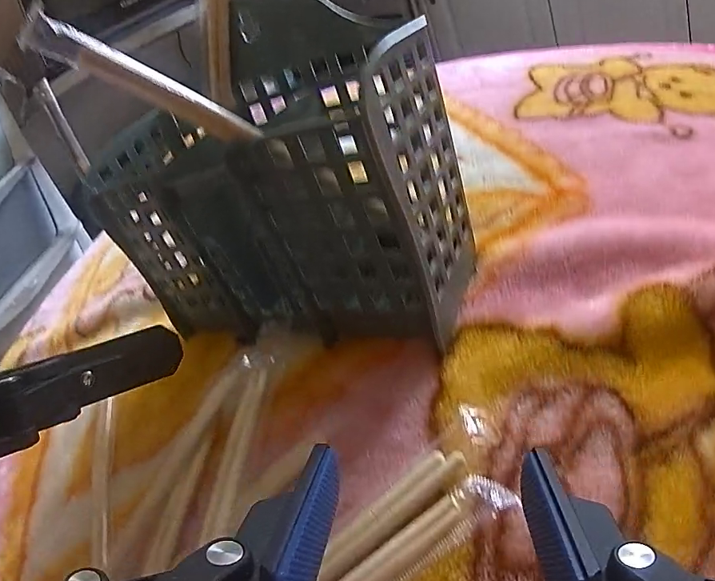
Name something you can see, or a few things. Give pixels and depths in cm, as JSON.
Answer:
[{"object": "dark green slotted utensil basket", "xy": [315, 230], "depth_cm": 18.9}]

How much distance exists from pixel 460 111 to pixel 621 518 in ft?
1.189

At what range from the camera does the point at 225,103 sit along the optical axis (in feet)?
0.784

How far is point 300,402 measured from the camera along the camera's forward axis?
0.212 meters

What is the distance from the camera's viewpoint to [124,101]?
43.89 inches

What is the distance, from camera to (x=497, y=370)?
18.5cm

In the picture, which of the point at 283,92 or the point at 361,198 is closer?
the point at 361,198

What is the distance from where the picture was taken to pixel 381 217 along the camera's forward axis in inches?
6.75

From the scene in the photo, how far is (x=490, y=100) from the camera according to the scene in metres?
0.409

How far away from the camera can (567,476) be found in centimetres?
14.1

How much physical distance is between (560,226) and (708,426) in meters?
0.133

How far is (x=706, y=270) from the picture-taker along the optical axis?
0.168 meters

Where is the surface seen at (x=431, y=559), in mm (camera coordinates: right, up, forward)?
(21, -85, 137)

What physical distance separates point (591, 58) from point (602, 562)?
0.517 meters

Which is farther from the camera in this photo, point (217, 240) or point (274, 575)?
point (217, 240)

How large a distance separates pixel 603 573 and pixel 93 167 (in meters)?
0.277

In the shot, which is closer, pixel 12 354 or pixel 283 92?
pixel 283 92

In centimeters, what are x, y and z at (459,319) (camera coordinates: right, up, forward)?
(4.5, -1.3, 21.5)
